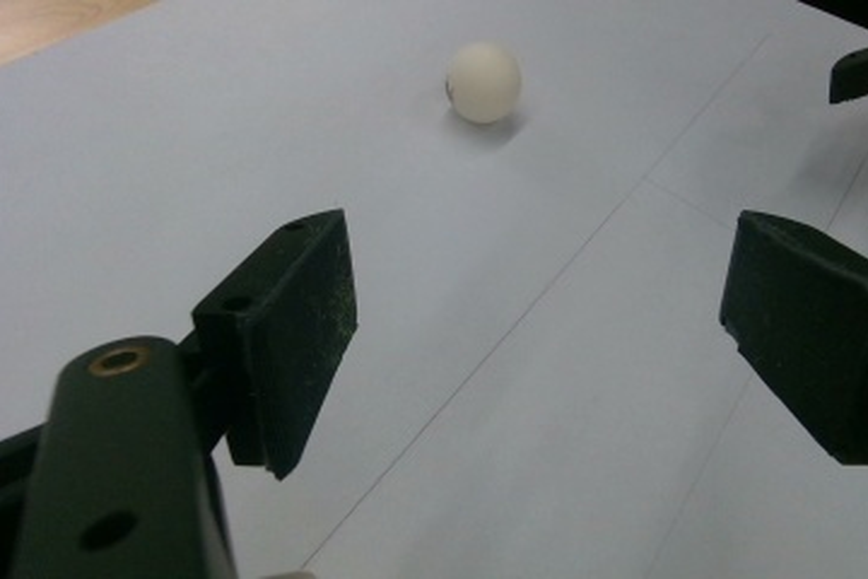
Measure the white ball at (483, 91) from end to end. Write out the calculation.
Physical size: about 3.7 cm
Edges: (483, 44), (483, 121)
Size in the image = 121 - 44 = 77 px
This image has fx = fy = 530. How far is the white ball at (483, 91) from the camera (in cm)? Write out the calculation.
Distance from the camera = focal length * physical size / size in the image = 530 * 3.7 / 77 = 25.5 cm
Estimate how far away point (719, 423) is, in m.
0.21
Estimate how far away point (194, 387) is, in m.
0.07
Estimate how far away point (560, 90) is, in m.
0.31
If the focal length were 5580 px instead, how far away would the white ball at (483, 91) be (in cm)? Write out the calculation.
Distance from the camera = focal length * physical size / size in the image = 5580 * 3.7 / 77 = 268.1 cm
